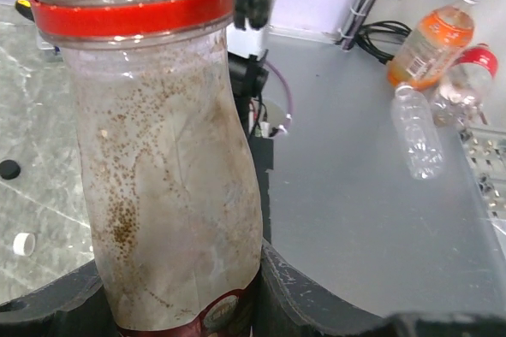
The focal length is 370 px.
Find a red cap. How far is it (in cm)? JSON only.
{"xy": [108, 20], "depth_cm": 6.3}
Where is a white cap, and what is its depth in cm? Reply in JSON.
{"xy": [25, 240], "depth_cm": 47.6}
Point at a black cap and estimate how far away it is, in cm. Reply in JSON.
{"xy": [9, 169], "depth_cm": 54.7}
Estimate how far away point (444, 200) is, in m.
0.631
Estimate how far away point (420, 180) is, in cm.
64.5
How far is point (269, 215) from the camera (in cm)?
57.0
